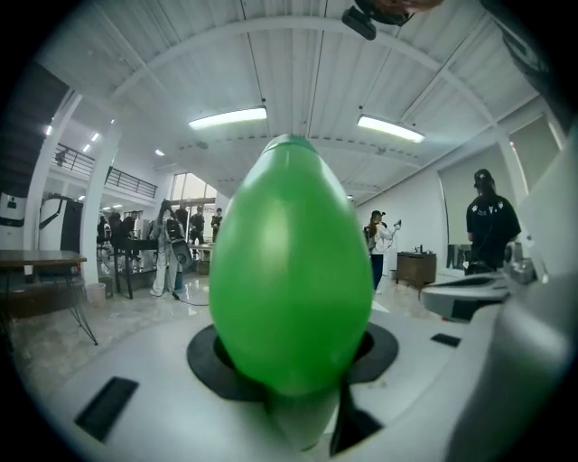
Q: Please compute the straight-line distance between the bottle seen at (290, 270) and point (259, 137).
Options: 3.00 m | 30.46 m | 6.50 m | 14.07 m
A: 3.00 m
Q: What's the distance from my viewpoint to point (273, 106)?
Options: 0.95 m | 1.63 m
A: 1.63 m
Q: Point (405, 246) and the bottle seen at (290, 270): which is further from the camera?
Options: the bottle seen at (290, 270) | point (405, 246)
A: point (405, 246)
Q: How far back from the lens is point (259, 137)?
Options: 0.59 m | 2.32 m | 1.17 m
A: 2.32 m
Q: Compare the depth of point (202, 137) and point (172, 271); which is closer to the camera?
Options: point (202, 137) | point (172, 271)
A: point (172, 271)
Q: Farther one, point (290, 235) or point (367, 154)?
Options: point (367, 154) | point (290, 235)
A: point (367, 154)
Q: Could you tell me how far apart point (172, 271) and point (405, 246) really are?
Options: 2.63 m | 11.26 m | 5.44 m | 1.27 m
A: 5.44 m
